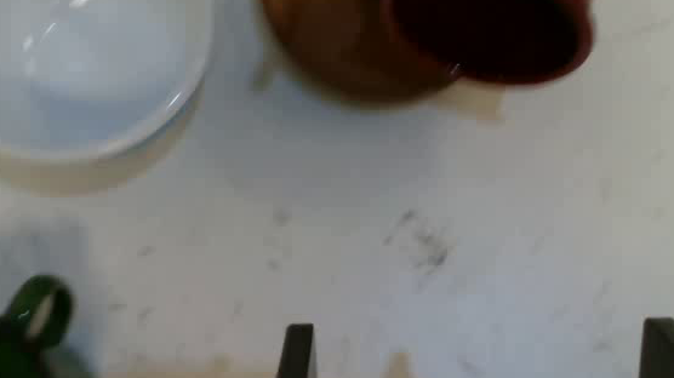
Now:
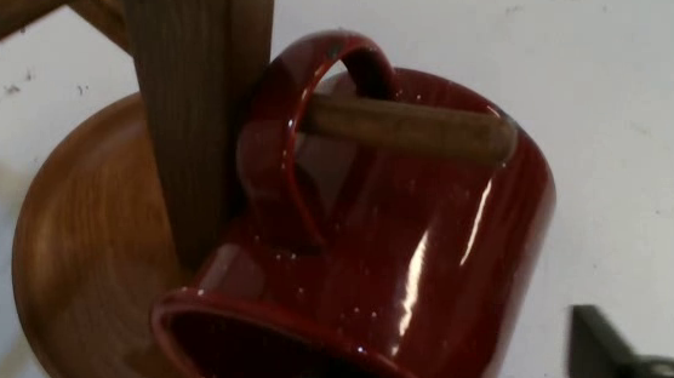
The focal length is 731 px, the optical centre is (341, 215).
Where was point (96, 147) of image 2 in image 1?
out of view
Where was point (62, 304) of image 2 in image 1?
[294, 24]
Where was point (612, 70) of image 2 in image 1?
out of view
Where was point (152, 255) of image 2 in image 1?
out of view
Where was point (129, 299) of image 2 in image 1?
[335, 16]
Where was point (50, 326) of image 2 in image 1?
[290, 38]
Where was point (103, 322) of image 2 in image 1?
[321, 33]
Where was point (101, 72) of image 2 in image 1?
out of view
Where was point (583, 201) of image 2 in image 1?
out of view
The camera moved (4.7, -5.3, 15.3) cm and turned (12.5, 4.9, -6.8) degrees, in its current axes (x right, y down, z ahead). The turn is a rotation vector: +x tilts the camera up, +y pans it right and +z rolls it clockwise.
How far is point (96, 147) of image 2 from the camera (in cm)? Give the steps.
Same point in image 1: out of view, so can't triangulate
Depth by eye ≈ 28.7 cm
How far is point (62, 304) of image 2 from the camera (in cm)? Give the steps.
Same point in image 1: (294, 24)
Lens distortion: small
Without the rotation = (294, 24) rotated by (-12.5, -4.9, 6.8) degrees = (246, 179)
Parallax in x = 246 - 62 = 184 px
Pixels from centre = 246 - 341 = -95 px
Depth = (focal length · move right - pixels from centre · move ahead) / parallax = (731 · 4.7 - (-95) · 15.3) / 184 = (3435.7 - (-1453.5)) / 184 = 4889.2 / 184 = 26.6 cm
